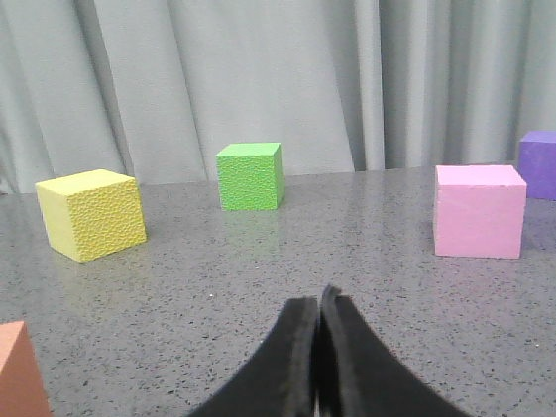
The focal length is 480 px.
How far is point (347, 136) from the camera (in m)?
0.651
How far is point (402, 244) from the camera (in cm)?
41.1
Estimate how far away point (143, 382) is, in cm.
25.6
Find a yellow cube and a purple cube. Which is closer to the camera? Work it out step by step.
Yellow cube: pixel (91, 208), depth ≈ 39.9 cm
Purple cube: pixel (551, 154), depth ≈ 48.8 cm
Depths: 39.9 < 48.8
Answer: yellow cube
